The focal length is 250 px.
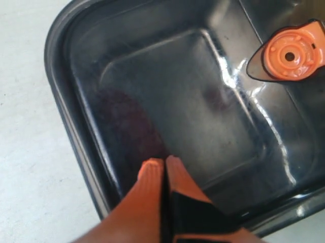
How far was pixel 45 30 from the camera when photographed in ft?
0.590

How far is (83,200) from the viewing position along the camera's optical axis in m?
0.168

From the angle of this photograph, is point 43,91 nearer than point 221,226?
No

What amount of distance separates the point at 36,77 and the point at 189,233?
0.157 metres

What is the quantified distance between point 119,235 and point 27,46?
0.533 ft

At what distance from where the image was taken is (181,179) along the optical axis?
93mm

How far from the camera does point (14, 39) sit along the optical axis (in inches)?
6.97

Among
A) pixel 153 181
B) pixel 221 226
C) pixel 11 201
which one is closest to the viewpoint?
pixel 221 226

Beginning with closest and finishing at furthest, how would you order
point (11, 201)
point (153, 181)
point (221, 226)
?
point (221, 226) → point (153, 181) → point (11, 201)

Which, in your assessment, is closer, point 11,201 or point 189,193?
point 189,193

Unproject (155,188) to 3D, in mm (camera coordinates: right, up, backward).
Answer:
(-2, -27, -87)

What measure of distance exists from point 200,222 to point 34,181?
0.139m

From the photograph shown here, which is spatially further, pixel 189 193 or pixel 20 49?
pixel 20 49

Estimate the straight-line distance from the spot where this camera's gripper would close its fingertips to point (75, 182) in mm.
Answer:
79

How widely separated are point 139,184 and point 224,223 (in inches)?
1.35

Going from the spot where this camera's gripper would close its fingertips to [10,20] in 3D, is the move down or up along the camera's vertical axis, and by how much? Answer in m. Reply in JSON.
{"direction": "up", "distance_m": 0.096}

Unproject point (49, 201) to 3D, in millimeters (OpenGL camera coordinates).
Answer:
(-74, -60, -166)

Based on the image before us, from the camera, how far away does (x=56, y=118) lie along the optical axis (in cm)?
17.3

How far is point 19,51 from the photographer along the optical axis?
0.176m

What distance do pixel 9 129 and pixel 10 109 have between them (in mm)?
13

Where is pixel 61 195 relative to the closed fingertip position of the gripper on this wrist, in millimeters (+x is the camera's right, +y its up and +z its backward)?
(-68, -25, -48)

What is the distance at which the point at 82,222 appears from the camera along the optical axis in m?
0.166

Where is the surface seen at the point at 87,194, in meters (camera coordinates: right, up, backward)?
(-0.050, -0.057, -0.169)

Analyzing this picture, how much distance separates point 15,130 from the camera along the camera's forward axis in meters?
0.170

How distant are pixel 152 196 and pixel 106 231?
2.2 cm

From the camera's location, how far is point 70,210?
0.167m

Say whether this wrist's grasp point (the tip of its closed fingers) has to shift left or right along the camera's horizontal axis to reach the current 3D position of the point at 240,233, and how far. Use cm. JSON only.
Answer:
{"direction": "right", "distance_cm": 1.7}
